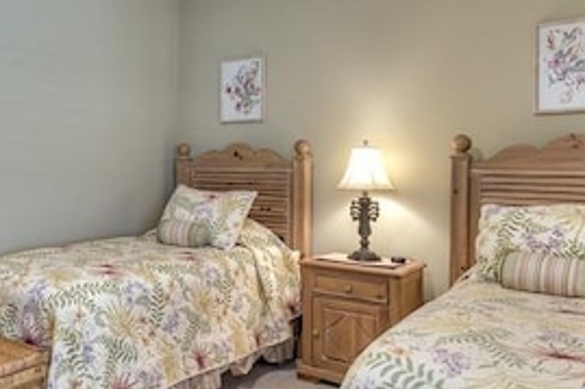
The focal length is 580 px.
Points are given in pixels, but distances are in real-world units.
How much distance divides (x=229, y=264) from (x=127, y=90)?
1.53 meters

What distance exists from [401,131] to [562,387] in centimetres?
225

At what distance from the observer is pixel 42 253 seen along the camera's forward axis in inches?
114

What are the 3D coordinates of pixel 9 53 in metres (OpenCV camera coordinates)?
(-1.58, -0.79, 2.97)

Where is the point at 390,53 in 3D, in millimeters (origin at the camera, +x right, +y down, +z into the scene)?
(541, -853, 3621)

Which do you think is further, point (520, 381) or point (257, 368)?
point (257, 368)

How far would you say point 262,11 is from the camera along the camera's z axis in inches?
157

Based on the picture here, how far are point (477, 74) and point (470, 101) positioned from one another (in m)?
0.14

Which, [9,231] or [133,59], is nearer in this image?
[9,231]

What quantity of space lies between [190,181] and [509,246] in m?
2.20

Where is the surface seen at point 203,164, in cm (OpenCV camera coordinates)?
(-67, -22, 412)

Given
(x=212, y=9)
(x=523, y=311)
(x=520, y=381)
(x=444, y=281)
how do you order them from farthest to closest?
(x=212, y=9) > (x=444, y=281) > (x=523, y=311) > (x=520, y=381)

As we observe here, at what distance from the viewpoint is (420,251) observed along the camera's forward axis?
3.57 metres

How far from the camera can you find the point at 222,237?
3.34 meters

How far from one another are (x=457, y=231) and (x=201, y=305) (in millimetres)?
1448

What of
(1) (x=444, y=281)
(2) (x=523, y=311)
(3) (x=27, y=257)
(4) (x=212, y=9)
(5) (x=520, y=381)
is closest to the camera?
(5) (x=520, y=381)

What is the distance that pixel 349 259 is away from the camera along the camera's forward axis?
11.2ft

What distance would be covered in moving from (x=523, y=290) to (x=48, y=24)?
110 inches

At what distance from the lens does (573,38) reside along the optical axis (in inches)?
125

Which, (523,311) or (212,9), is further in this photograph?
(212,9)

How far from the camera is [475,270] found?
2886 mm

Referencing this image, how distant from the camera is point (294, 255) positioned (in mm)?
3685

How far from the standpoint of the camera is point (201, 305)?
9.26ft
